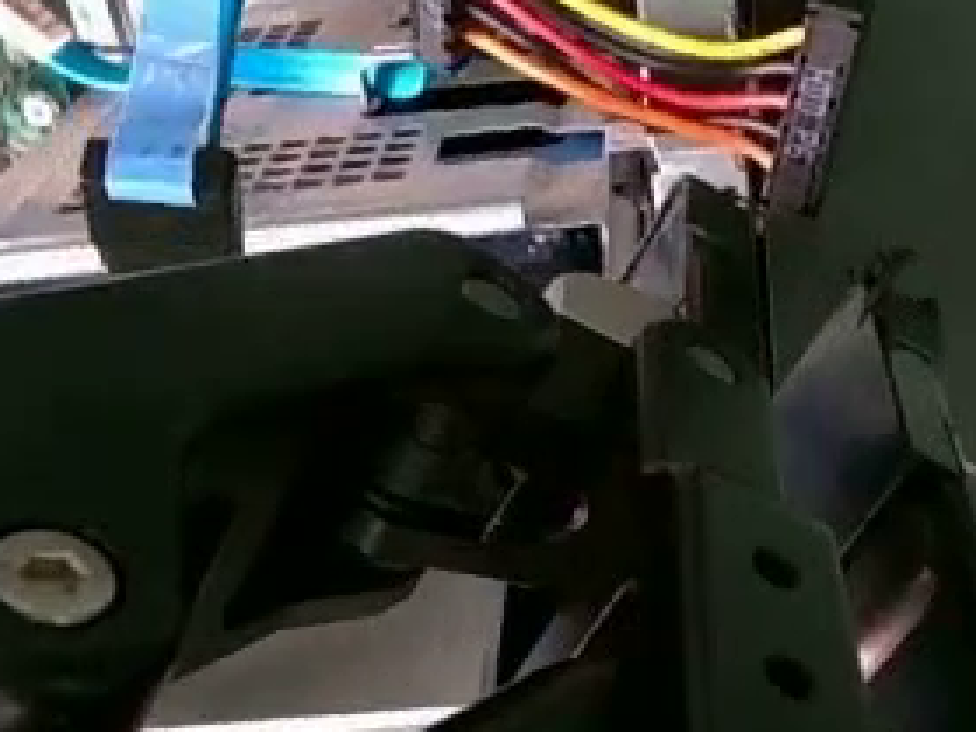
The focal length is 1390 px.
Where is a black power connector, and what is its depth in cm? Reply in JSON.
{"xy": [816, 85], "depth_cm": 15.4}
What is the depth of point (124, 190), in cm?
13.0
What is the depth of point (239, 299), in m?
0.097
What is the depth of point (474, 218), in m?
0.205
